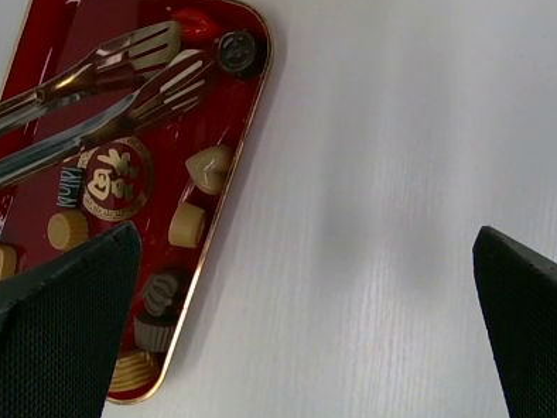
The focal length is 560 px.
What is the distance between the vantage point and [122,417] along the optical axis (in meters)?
0.355

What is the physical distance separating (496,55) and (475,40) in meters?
0.014

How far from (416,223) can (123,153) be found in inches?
7.23

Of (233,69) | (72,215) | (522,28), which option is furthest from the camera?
(72,215)

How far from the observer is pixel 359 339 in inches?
12.09

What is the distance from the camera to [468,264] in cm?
28.8

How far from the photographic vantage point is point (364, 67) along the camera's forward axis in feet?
0.995

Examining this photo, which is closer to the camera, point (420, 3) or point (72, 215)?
point (420, 3)

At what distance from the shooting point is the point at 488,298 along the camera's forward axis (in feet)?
0.449

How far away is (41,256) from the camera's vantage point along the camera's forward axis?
370mm

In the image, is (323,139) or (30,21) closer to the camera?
(323,139)

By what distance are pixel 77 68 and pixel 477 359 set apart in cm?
24.7

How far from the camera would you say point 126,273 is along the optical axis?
0.144 m

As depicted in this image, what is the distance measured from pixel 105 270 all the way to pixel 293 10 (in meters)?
0.231

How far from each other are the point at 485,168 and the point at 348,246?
0.085 metres

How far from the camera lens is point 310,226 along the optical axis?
31.5 centimetres

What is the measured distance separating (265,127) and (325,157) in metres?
0.041

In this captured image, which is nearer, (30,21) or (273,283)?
(273,283)

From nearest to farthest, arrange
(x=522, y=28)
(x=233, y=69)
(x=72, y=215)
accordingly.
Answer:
(x=522, y=28) < (x=233, y=69) < (x=72, y=215)

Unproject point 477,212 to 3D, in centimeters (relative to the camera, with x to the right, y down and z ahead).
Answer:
(10.5, 0.2, 28.6)

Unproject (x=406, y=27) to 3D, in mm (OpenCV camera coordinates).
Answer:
(71, -100, 296)

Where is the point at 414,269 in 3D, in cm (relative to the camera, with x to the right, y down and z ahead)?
(7.4, 3.2, 29.7)

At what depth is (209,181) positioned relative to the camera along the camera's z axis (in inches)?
12.70
